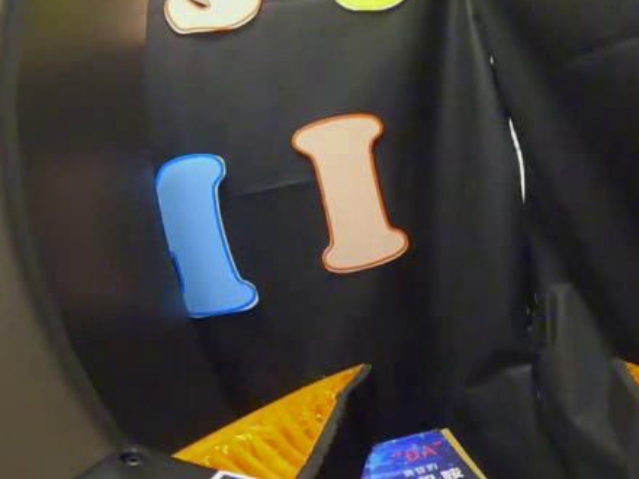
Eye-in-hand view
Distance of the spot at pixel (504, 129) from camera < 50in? Yes
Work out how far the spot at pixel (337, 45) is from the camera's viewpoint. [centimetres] 81.9cm
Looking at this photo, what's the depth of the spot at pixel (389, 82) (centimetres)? 84.0cm
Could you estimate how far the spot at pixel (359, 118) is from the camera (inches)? 33.1in
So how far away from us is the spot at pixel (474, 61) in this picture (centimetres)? 81.3cm
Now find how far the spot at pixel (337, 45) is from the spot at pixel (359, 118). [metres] 0.167m
